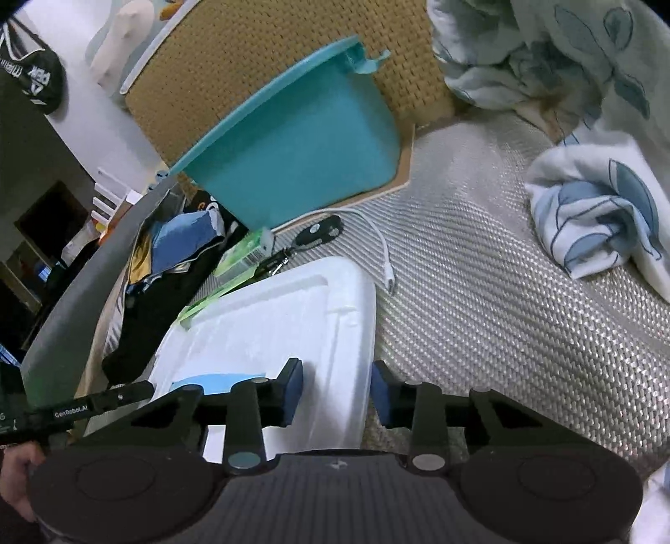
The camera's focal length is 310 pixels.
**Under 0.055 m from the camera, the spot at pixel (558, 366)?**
Nope.

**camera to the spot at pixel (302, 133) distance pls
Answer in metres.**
Looks like 0.274 m.

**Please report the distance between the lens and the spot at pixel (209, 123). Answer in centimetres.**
The camera is 50.1 cm from the spot at pixel (209, 123).

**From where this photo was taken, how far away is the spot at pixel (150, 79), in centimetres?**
That's 43.9 cm.

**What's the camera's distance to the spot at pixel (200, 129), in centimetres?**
Looks like 51.4 cm.

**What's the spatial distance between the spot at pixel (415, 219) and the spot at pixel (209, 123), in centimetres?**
It comes to 48.6 cm.

